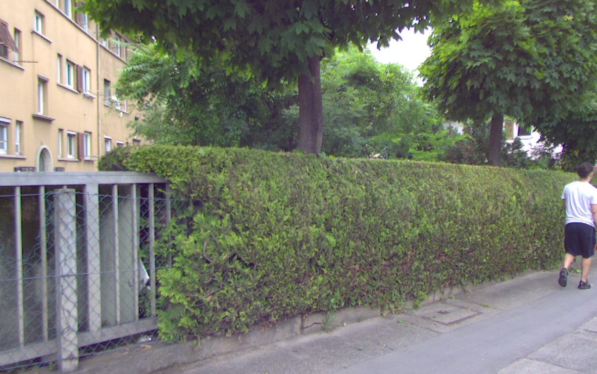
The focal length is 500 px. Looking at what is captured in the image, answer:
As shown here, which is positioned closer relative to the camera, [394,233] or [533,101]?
[394,233]

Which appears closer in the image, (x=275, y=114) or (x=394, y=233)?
(x=394, y=233)

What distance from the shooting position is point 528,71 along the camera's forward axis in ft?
23.0

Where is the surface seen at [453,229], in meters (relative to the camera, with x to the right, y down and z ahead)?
(1.84, 0.48, 6.04)

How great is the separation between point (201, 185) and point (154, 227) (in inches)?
19.2

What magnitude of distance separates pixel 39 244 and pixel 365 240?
2.90m

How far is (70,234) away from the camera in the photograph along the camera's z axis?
3270 millimetres

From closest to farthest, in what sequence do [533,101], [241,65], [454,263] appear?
[241,65]
[454,263]
[533,101]

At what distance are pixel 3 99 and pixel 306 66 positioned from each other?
14463mm

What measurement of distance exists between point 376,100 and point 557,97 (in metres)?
5.51

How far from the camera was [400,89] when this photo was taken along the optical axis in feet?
42.0

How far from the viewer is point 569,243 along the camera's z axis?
24.3 ft

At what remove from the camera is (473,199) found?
250 inches

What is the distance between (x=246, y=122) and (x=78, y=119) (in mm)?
13038

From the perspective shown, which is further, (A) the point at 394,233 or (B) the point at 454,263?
(B) the point at 454,263

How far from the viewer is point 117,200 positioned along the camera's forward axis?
339cm

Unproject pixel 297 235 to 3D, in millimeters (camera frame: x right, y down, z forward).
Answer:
(-14, 389, 4188)

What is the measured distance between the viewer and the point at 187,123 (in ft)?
43.1

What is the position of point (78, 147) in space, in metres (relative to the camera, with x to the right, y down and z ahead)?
(-9.86, -1.72, 22.08)

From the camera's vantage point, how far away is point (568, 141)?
1134cm

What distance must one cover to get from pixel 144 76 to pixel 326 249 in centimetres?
828

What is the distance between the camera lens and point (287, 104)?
1348cm

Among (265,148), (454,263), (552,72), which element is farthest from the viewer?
(552,72)
